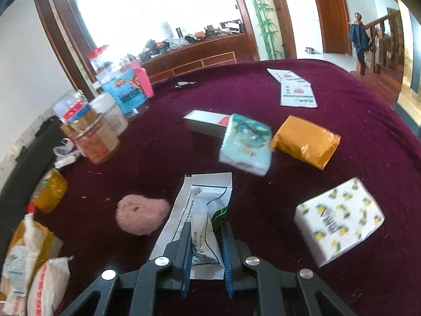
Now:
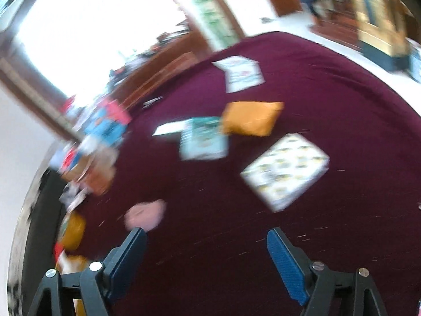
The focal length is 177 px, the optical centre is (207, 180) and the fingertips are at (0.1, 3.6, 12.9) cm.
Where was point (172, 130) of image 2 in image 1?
[207, 120]
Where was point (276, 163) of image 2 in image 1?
[339, 210]
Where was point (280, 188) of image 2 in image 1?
[338, 242]
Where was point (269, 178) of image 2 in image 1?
[327, 225]
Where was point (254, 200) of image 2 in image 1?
[296, 245]
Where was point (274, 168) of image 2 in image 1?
[336, 216]
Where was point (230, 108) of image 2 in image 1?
[288, 121]
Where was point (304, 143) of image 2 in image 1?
[366, 195]
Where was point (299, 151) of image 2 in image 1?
[362, 203]
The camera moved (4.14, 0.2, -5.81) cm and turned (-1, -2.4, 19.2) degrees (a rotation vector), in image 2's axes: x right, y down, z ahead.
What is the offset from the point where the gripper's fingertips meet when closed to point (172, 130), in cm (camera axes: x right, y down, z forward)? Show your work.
Same point in image 1: (207, 120)
Lens distortion: small
With the camera's turn undone = (207, 120) rotated by (1, 2.4, -19.2) degrees = (194, 119)
Disparity in x = 194 - 172 = 22 px
Pixels from centre = 194 - 207 = -13 px
Depth = (focal length * move right - pixels from centre * move ahead) / disparity = (177 * 4.14 - (-13) * (-5.81)) / 22 = (732.78 - 75.53) / 22 = 657.25 / 22 = 29.9 cm
Right of the camera: about -6.1 cm
Down from the camera: about -8.9 cm
From the fingertips = (right, down, depth) - fingertips = (-6.1, -8.9, 29.9) - (0.1, 3.6, 12.9) = (-6.2, -12.5, 17.0) cm
Between the fingers? no
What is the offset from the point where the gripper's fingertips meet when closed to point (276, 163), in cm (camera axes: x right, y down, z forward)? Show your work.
Same point in image 1: (339, 210)
Lens distortion: too large to triangulate
Depth by eye: about 16.8 cm
Right of the camera: about 7.0 cm
Down from the camera: about -1.7 cm
From the fingertips = (right, down, depth) - fingertips = (7.0, -1.7, 16.8) - (0.1, 3.6, 12.9) = (6.9, -5.3, 3.9) cm
Between the fingers? no
